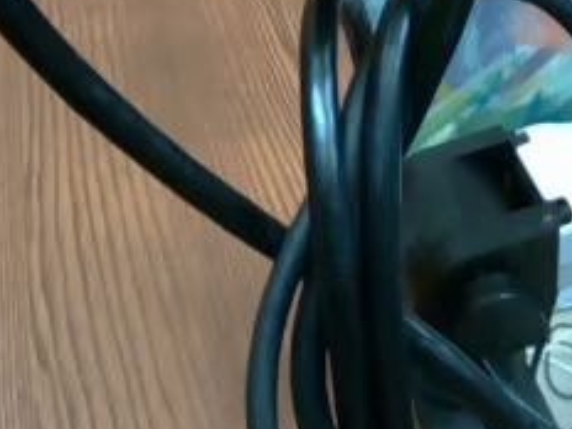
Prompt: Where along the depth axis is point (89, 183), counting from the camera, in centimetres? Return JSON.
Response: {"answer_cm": 58.4}

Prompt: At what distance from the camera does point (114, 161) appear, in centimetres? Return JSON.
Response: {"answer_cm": 60.1}

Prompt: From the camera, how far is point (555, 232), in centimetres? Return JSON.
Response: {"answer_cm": 31.9}

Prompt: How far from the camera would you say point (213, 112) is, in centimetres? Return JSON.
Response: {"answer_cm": 63.9}

